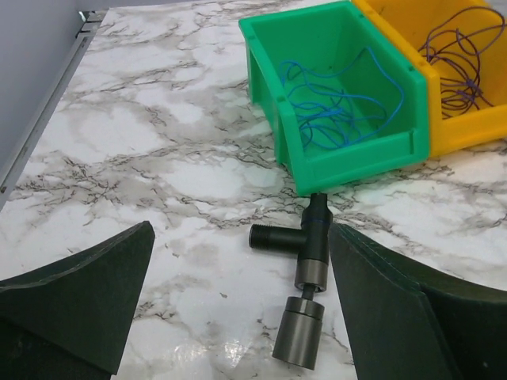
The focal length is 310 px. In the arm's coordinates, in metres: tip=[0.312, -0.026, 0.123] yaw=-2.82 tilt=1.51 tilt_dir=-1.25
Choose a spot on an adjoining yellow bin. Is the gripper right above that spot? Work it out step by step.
Adjoining yellow bin: at (405, 21)
Going straight down, the gripper lands at: (254, 301)
Gap right in the picture: about 0.174 m
Gap up in the picture: about 0.287 m
Picture right, in the arm's axes = (cos(yaw), sin(yaw)) = (cos(-2.82), sin(-2.82)) = (-0.949, -0.316)
Picture up, in the arm's axes = (-sin(yaw), cos(yaw)) = (0.316, -0.949)
Move = gap right * picture right + gap up * picture up = 0.174 * (-0.949, -0.316) + 0.287 * (0.316, -0.949) = (-0.074, -0.327) m
New position = tip + move = (0.312, -0.026) + (-0.074, -0.327) = (0.238, -0.353) m
Length of the move = sqrt((-0.074)^2 + (-0.327)^2) = 0.335 m
Lined up (within 0.02 m)? 0.335 >= 0.02, so no
